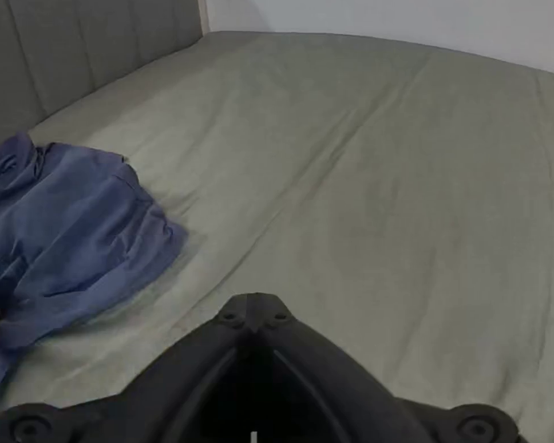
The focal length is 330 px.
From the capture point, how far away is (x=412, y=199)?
32.1 centimetres

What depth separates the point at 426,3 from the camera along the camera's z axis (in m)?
0.667

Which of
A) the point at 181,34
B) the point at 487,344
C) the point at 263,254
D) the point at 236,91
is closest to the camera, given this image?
the point at 487,344

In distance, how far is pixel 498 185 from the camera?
0.326 meters

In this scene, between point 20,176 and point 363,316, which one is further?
point 20,176

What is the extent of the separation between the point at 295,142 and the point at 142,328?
0.930ft

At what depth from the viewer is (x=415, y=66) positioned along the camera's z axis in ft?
1.974

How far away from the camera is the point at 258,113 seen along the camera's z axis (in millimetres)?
470

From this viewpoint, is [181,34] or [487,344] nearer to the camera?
[487,344]

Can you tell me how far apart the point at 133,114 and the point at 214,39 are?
1.717ft

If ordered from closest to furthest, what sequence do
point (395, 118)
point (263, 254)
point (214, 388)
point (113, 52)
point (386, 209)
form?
point (214, 388) < point (263, 254) < point (386, 209) < point (395, 118) < point (113, 52)

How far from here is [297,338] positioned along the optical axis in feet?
0.287

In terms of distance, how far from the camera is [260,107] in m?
0.484

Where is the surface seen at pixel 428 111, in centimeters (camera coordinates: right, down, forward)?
(24.0, -16.2, 45.3)

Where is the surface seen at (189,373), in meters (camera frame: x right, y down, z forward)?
(-0.020, 0.038, 0.073)

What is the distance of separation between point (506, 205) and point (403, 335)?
20.1 centimetres

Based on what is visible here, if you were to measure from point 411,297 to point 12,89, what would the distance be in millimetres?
704

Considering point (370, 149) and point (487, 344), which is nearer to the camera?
point (487, 344)

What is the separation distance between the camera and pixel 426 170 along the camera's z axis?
352mm

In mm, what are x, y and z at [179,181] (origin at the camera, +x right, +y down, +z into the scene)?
(-112, -45, 360)

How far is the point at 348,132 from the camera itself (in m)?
0.417

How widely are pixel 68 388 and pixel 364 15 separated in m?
0.984
